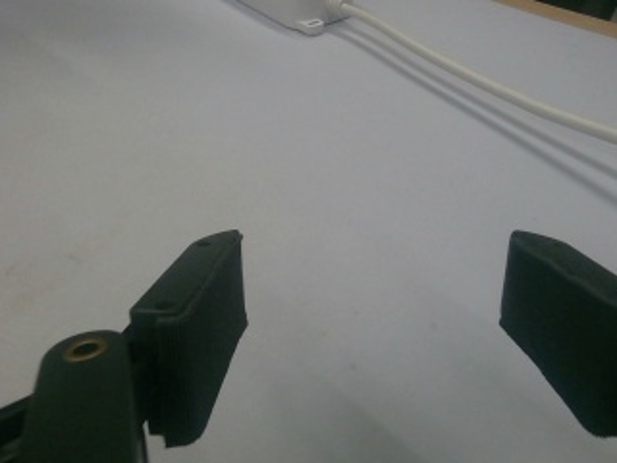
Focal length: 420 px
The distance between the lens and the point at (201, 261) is 0.08 m.
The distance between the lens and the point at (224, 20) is 0.35 m.
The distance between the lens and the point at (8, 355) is 0.15 m.
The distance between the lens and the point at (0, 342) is 0.15 m.
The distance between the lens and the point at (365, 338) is 0.15 m.
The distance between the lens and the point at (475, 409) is 0.14 m.
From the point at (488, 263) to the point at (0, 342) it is 0.19 m.
